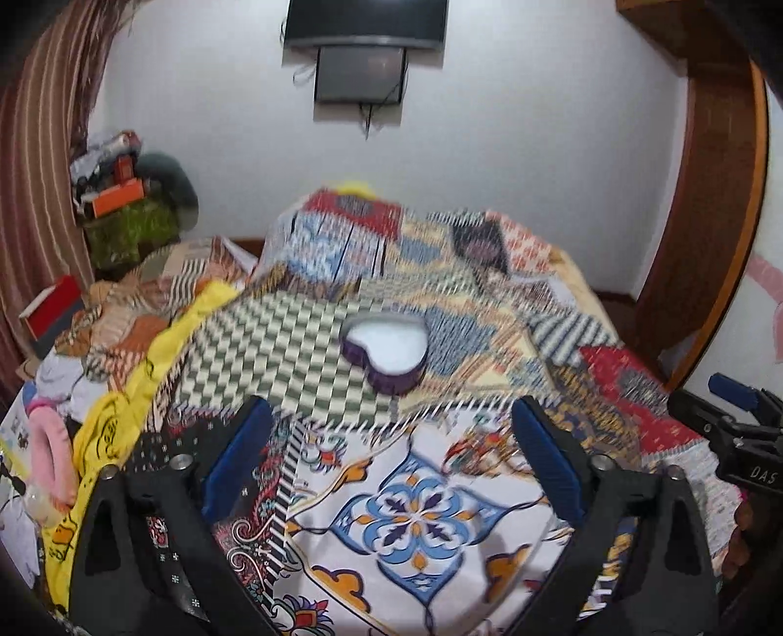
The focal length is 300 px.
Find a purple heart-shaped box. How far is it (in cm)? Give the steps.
Location: (387, 343)
Edges: (342, 353), (427, 353)
Span in the image = 427 − 342 = 85 px
Actual span ≈ 9.1 cm
Distance from the camera = focal length × actual span ÷ span in the image = 300 × 9.1 ÷ 85 = 32.1 cm
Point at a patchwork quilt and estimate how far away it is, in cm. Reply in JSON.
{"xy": [379, 513], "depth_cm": 16.0}
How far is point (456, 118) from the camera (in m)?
1.200
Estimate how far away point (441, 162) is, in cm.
133.6
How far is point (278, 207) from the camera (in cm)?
143.2
